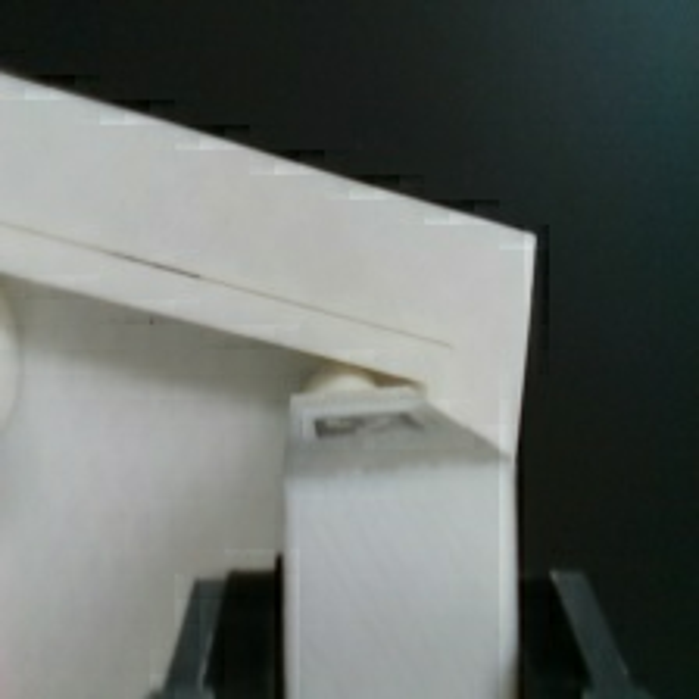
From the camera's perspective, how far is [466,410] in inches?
5.27

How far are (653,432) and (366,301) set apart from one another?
4.34 inches

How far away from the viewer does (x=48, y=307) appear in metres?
0.148

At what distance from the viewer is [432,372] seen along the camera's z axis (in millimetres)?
133

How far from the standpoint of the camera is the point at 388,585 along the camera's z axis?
0.070 m

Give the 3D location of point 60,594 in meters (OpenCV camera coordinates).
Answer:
(-0.091, 0.044, 0.153)

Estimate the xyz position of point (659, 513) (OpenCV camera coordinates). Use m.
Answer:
(0.106, 0.033, 0.172)

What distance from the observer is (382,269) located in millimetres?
130

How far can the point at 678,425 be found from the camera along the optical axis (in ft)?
0.562

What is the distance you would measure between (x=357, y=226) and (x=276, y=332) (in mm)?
26

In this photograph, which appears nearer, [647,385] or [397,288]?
[397,288]

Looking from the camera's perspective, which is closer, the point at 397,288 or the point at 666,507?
the point at 397,288

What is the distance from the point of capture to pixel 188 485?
0.509 feet

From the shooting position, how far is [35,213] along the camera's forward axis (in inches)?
4.78

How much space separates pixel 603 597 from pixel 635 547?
1.5 cm

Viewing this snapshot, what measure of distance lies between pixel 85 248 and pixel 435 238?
0.290 ft

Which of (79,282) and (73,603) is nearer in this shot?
(79,282)
